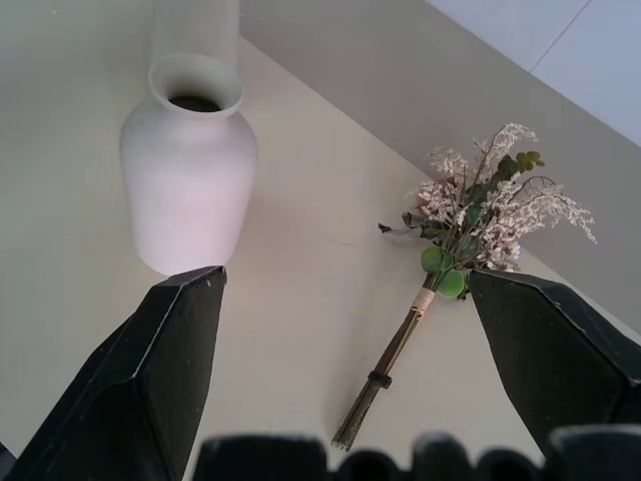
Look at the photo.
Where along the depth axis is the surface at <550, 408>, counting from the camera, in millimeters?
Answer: 73 millimeters
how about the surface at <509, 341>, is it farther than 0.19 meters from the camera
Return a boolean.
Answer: False
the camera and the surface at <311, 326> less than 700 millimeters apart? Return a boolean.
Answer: True
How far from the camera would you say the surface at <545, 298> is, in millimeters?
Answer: 74 millimeters
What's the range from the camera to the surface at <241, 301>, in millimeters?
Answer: 294 millimeters
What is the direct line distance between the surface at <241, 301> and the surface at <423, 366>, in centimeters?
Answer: 15.2 centimeters
